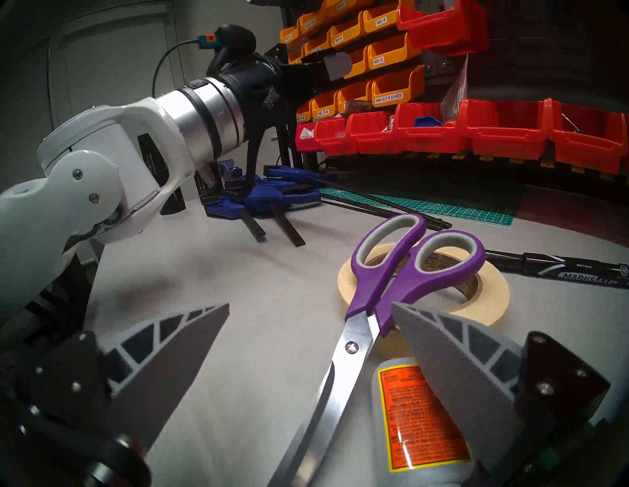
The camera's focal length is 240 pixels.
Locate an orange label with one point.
(419, 402)
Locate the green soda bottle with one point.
Not found
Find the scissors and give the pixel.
(385, 296)
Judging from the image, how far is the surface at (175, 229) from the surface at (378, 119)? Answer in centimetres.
44.9
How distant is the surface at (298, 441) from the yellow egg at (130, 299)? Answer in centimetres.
Not visible
